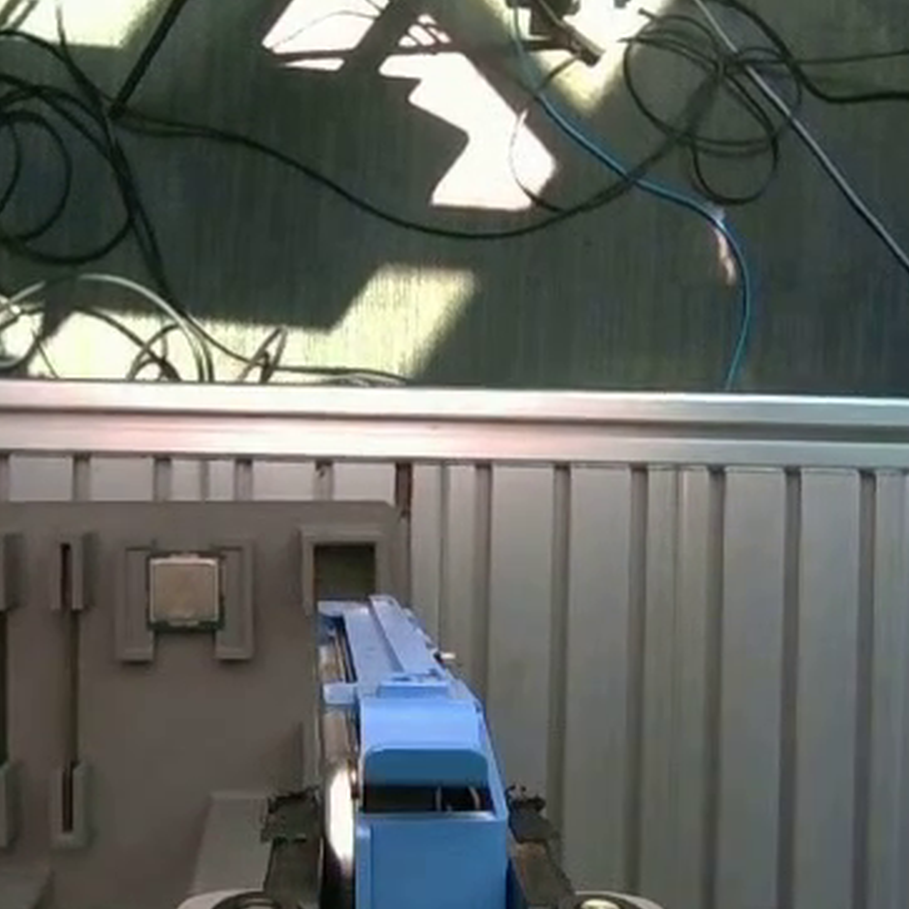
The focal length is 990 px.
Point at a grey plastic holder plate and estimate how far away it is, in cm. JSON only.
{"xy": [113, 722], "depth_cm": 47.5}
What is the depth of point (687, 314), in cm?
133.8
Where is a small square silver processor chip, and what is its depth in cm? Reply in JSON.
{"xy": [186, 582], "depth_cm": 46.6}
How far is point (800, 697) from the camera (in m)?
0.50
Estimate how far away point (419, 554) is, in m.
0.49
